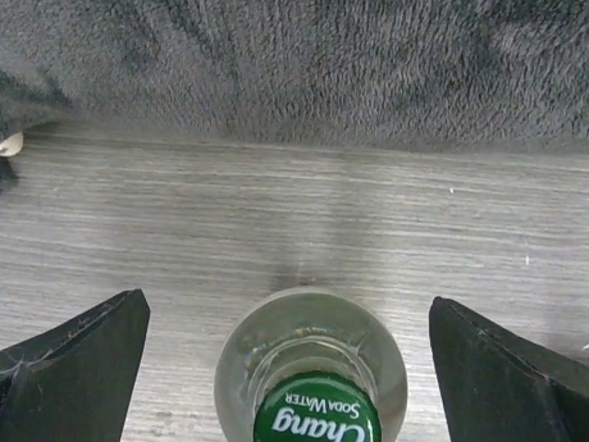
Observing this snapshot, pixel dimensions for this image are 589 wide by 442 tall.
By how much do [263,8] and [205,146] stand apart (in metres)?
0.172

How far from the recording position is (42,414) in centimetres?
8.7

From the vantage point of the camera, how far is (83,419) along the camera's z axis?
0.341 feet

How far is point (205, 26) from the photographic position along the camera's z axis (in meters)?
0.121

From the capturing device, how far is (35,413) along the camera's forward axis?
0.084 metres

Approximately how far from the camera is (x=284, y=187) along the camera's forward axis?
27.9 cm

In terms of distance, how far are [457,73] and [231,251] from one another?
17.1 centimetres

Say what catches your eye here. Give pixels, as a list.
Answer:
- clear glass soda bottle (311, 381)

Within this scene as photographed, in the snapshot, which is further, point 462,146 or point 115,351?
point 462,146

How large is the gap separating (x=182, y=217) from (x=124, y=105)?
12.6 cm

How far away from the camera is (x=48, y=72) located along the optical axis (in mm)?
139

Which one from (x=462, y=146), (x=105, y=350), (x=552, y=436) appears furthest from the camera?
(x=462, y=146)

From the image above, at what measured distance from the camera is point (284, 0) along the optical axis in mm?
115

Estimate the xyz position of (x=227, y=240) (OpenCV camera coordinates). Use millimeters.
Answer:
(-37, 11, 275)

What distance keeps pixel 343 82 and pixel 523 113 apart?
55 millimetres

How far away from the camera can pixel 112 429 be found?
120mm

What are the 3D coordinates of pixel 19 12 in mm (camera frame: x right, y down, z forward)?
(-66, -50, 121)

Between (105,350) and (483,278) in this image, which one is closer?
(105,350)
